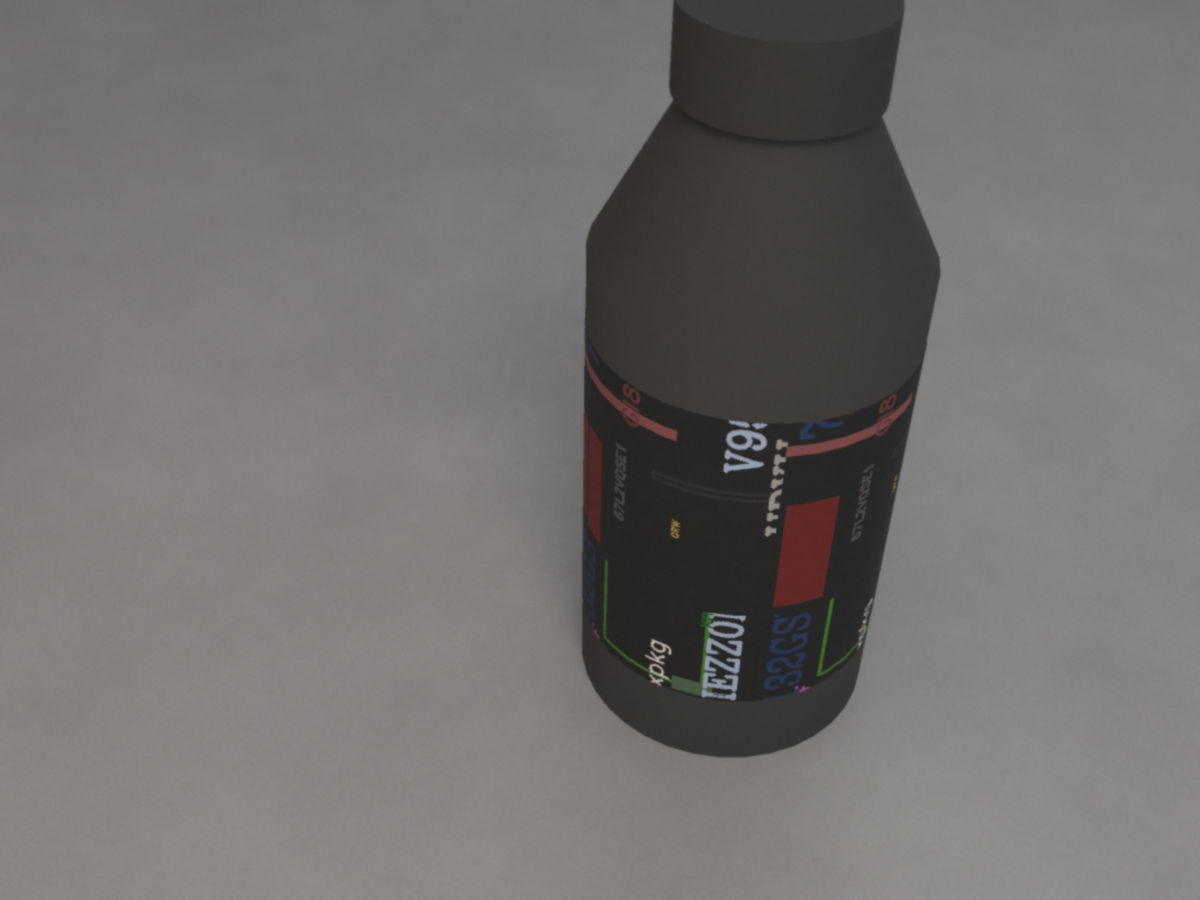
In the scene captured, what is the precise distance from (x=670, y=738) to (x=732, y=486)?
60 millimetres

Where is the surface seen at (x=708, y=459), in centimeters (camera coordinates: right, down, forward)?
(1.6, 0.1, 19.5)

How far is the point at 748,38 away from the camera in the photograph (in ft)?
0.547

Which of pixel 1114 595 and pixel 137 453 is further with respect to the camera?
pixel 137 453

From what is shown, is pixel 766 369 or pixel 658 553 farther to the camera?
pixel 658 553

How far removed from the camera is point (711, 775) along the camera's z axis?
0.233 meters

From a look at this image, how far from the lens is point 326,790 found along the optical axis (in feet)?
0.753

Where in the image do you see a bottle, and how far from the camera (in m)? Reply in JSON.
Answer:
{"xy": [750, 377], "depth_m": 0.184}

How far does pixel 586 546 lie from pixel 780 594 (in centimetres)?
3.7

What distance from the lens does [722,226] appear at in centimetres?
17.9

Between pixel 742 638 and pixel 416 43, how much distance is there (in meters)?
0.317

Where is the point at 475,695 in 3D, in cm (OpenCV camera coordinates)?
(-2.3, 4.4, 24.6)

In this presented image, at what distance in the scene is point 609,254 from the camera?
7.58 inches

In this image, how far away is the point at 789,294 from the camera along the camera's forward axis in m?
0.180

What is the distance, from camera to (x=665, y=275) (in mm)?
184

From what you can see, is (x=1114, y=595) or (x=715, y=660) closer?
(x=715, y=660)

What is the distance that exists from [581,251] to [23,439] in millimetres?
148

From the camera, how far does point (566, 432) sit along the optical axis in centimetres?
30.5
